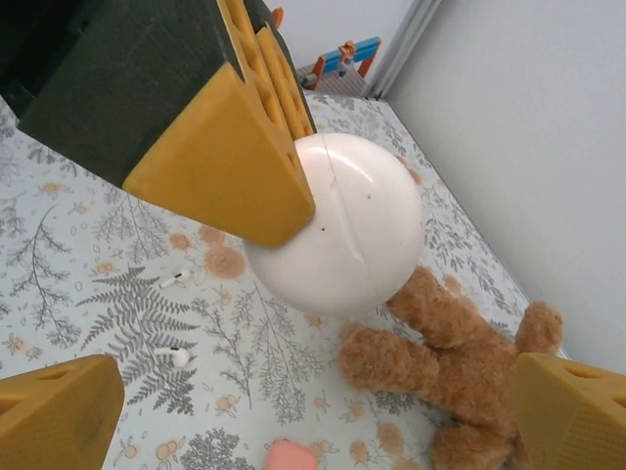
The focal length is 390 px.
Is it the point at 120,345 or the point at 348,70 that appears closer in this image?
the point at 120,345

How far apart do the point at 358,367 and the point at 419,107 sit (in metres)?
0.668

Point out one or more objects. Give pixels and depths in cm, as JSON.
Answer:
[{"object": "brown plush teddy bear", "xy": [460, 372], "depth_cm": 39.1}, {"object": "fern-and-flower printed mat", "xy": [59, 246], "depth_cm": 38.1}]

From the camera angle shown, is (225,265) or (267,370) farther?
(225,265)

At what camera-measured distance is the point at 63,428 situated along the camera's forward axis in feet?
0.243

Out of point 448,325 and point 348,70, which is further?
point 348,70

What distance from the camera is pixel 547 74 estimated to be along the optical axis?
61.0 centimetres

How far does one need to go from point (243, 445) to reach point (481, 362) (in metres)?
0.245

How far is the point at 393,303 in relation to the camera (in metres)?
0.390

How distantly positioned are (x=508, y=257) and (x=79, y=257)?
65.8 cm

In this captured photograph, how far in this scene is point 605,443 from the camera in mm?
66

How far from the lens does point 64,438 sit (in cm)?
7.4

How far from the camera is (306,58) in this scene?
783 mm

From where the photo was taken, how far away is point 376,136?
74.0 cm

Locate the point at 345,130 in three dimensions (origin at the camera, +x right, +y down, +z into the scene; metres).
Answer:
(0.059, -0.191, 0.713)

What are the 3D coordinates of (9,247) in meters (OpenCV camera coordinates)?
(-0.289, 0.012, 0.362)

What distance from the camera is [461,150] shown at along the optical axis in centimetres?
76.2

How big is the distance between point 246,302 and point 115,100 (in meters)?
0.357
